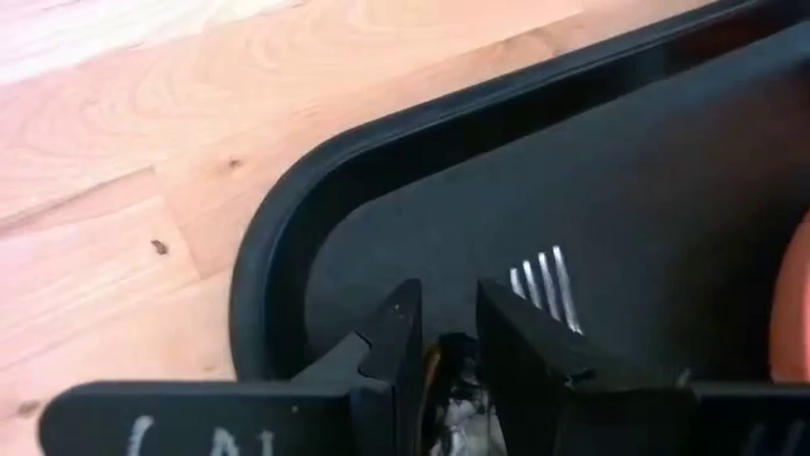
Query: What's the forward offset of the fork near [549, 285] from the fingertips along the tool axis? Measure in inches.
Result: 2.1 in
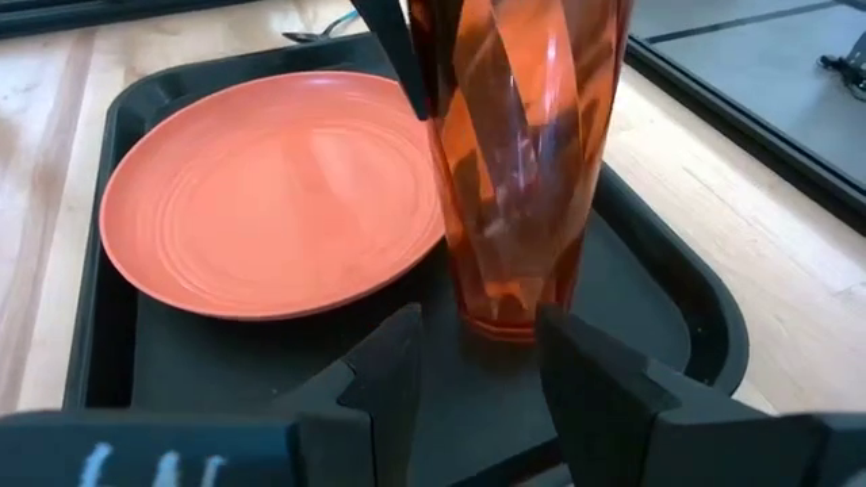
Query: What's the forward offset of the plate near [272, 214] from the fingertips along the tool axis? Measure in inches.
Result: 7.9 in
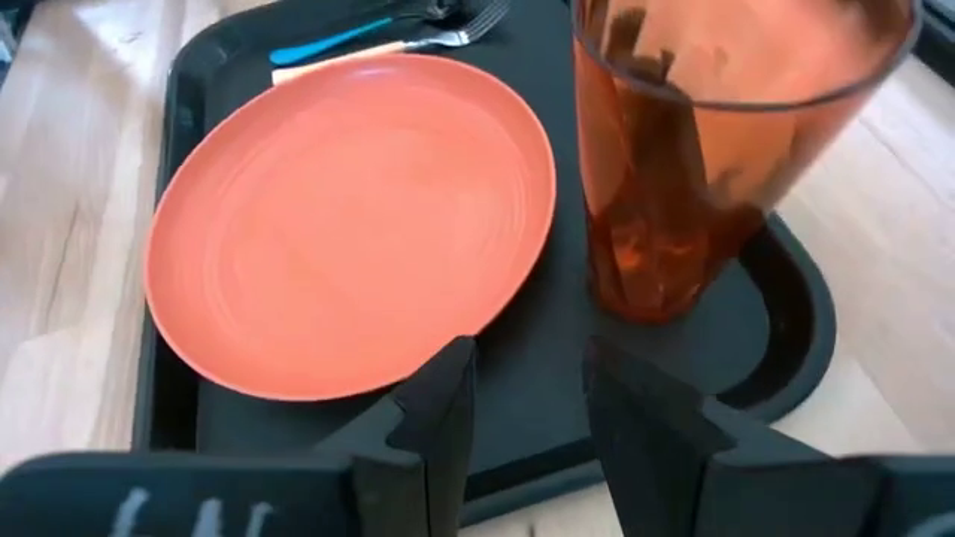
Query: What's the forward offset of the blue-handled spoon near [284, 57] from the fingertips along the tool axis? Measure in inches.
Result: 14.2 in
